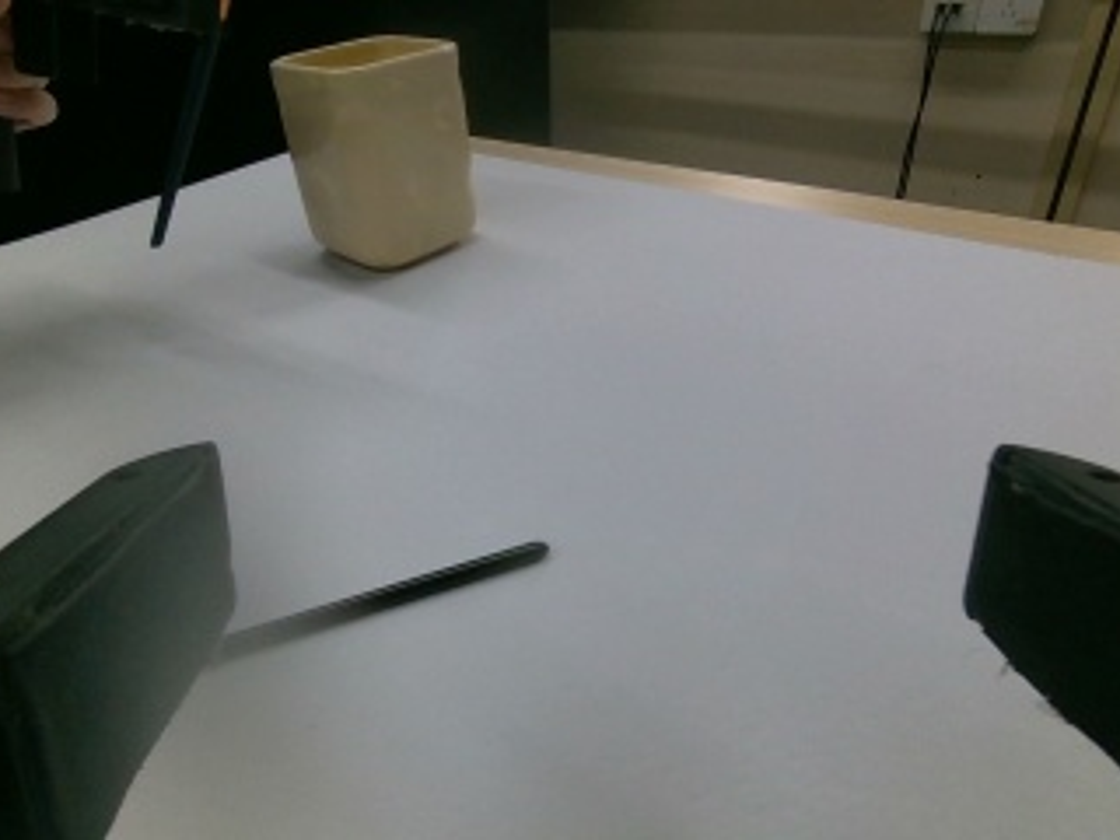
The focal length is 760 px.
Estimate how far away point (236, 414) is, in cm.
32.6
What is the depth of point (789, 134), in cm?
151.6
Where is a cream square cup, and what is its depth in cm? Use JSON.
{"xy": [372, 103], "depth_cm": 38.2}
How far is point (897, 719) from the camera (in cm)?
18.4
